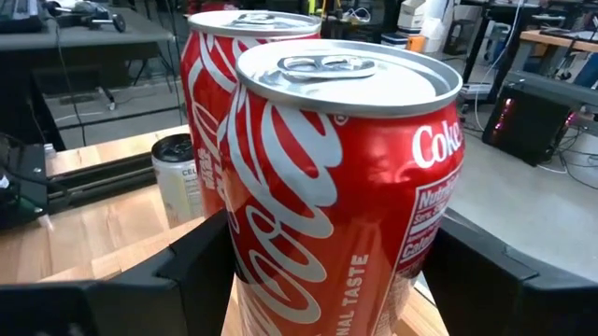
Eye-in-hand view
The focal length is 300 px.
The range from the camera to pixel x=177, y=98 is 114 inches.
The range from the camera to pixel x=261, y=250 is 3 inches.
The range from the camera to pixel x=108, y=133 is 89 inches.
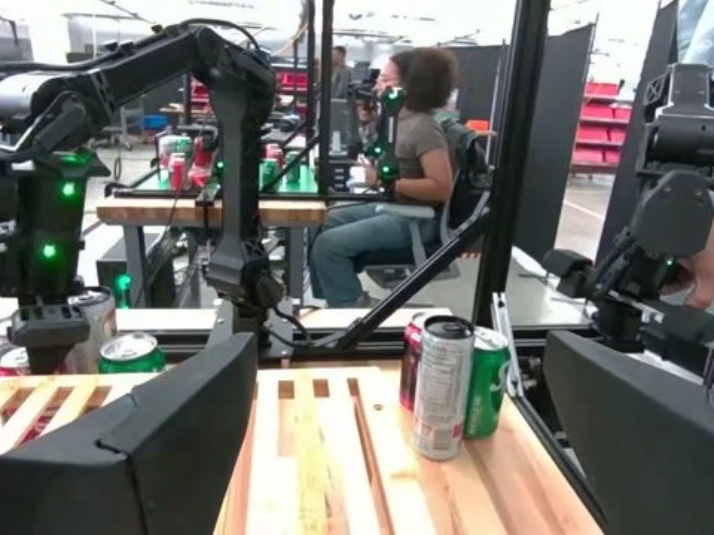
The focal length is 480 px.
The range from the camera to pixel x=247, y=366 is 4 inches.
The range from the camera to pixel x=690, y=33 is 95 inches.
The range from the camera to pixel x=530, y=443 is 23 inches.
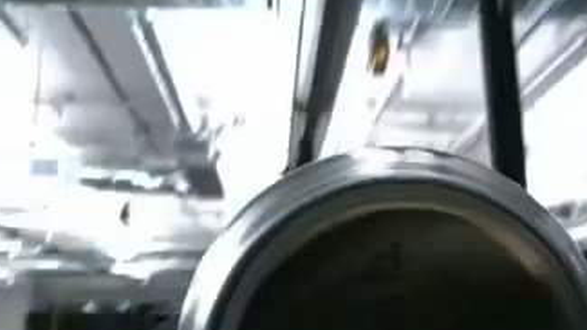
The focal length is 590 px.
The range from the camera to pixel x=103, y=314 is 219 inches.
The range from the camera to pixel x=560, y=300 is 3 inches.
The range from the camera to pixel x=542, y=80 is 133 inches.
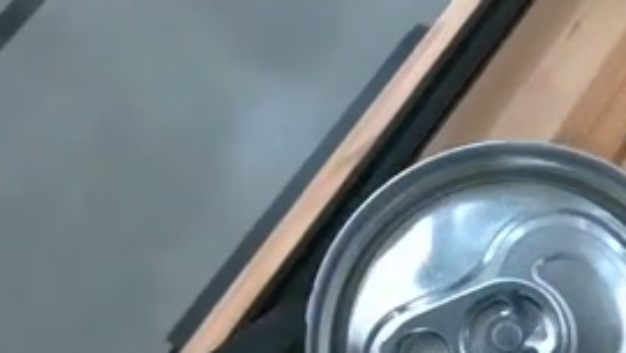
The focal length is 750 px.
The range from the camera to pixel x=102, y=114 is 63 inches.
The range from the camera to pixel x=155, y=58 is 64 inches.
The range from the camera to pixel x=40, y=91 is 66 inches.
